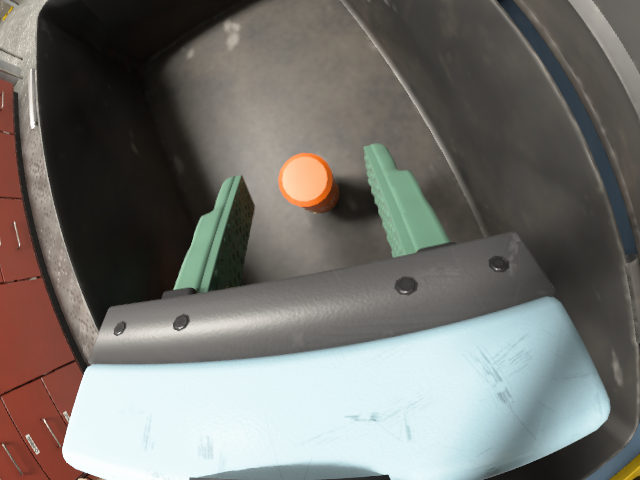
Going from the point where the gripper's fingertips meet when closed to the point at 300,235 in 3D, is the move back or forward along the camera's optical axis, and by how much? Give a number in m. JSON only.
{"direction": "forward", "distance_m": 0.065}

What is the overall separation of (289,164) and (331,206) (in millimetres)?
58

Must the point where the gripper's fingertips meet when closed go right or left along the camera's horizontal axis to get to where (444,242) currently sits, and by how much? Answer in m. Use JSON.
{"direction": "right", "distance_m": 0.042}

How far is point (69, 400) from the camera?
3.326 ft

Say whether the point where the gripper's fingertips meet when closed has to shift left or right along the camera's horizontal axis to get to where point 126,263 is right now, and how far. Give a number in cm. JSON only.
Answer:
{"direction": "left", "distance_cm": 9.2}

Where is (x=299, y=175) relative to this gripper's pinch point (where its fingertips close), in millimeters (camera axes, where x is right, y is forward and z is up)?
(-3, -3, 0)

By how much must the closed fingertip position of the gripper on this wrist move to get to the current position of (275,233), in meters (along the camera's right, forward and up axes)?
(-0.024, 0.066, -0.026)

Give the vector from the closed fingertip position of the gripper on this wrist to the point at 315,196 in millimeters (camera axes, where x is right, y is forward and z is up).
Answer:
(5, -4, -10)

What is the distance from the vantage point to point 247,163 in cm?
21.6

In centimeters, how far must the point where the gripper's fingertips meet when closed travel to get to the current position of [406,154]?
9.0

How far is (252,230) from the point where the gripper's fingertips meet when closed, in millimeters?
83

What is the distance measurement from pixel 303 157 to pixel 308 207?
0.083 ft

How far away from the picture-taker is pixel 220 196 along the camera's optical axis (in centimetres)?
13.3

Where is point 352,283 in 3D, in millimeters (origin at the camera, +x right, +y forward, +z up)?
(7, 64, -9)

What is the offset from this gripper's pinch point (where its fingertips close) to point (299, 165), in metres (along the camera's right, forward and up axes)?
(-0.003, -0.003, 0.005)

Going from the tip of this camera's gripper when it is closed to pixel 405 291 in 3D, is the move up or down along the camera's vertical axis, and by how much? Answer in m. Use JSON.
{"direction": "down", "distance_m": 0.041}

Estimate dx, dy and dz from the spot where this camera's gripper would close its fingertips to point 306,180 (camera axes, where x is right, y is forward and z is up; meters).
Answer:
(0.000, -0.004, -0.002)

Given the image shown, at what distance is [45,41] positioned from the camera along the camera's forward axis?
114 millimetres

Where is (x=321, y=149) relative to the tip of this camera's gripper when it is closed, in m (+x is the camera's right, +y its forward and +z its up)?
(0.008, 0.061, 0.032)

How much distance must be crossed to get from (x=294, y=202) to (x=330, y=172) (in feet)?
0.073
